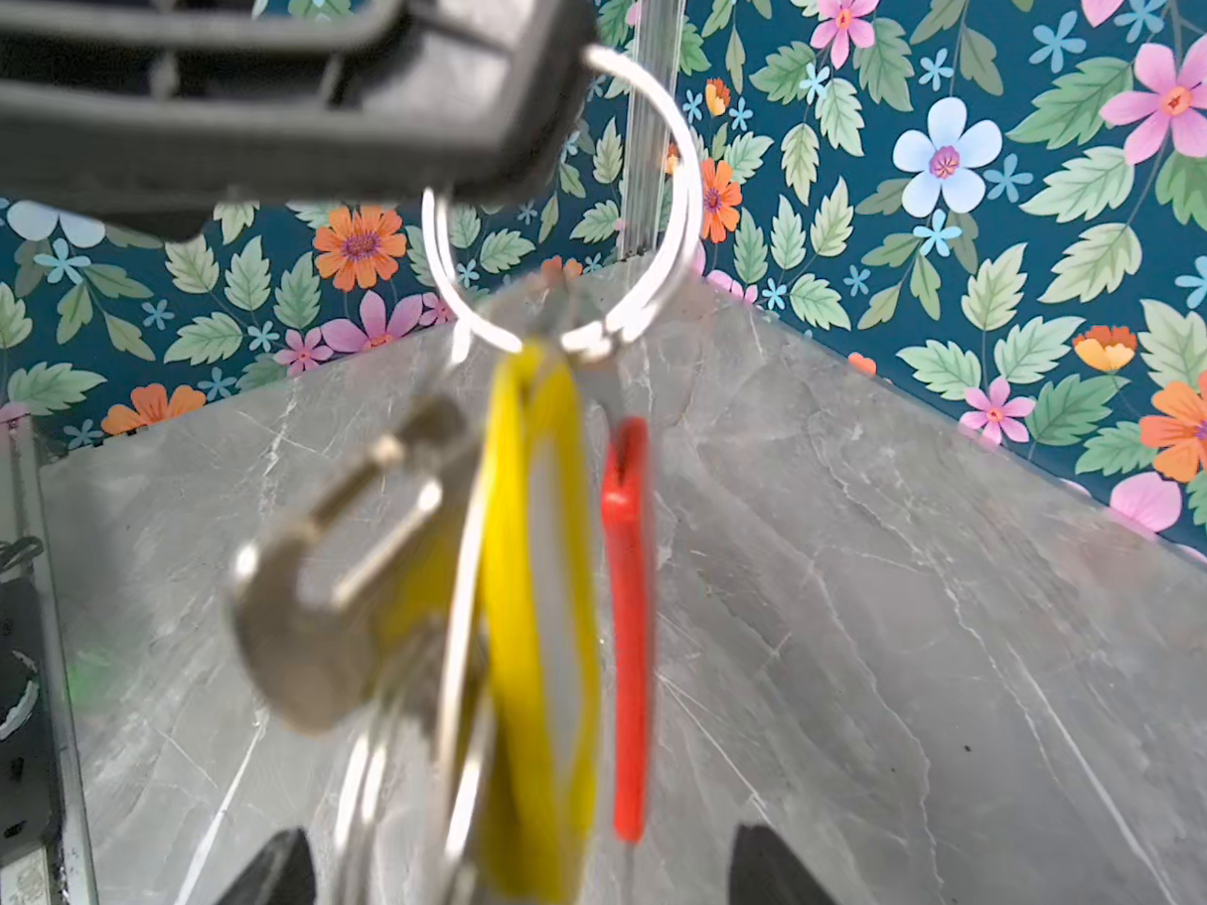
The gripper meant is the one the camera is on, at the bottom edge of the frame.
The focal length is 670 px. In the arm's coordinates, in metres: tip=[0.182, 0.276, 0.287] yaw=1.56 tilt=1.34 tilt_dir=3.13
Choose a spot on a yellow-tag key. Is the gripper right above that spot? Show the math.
Yellow-tag key: pixel (536, 626)
Going straight down, the gripper lands at: (512, 859)
Gap right in the image ≈ 0.004 m
Gap up in the image ≈ -0.002 m
Image right, in the arm's axes = (cos(yaw), sin(yaw)) = (cos(1.56), sin(1.56)) = (0.011, 1.000)
Image up, in the arm's axes = (-sin(yaw), cos(yaw)) = (-1.000, 0.011)
Move = gap right × image right + gap up × image up = 0.004 × (0.011, 1.000) + (-0.002) × (-1.000, 0.011) = (0.002, 0.004) m
Goal = tip + move = (0.182, 0.276) + (0.002, 0.004) = (0.184, 0.280) m
Distance to move = √(0.002² + 0.004²) = 0.004 m
Lined up (within 0.02 m)? 0.004 < 0.02, so yes
